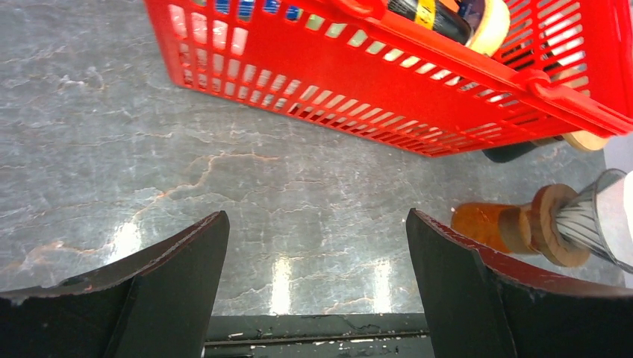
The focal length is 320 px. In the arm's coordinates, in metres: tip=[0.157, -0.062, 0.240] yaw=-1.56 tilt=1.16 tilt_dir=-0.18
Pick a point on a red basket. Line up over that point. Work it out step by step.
Red basket: pixel (299, 72)
Going straight down, the gripper lands at: (234, 242)
Error right in the picture ≈ 0.027 m
Error up in the picture ≈ 0.144 m
Picture right, in the arm's axes = (cos(yaw), sin(yaw)) = (cos(-1.56), sin(-1.56)) = (0.011, -1.000)
Picture up, in the arm's axes = (-sin(yaw), cos(yaw)) = (1.000, 0.011)
Move = error right · picture right + error up · picture up = 0.027 · (0.011, -1.000) + 0.144 · (1.000, 0.011) = (0.144, -0.025) m
Target = tip + move = (0.157, -0.062) + (0.144, -0.025) = (0.301, -0.087) m
Length of the move = √(0.144² + (-0.025)²) = 0.146 m
Already lined up (within 0.02 m)? 0.146 ≥ 0.02, so no
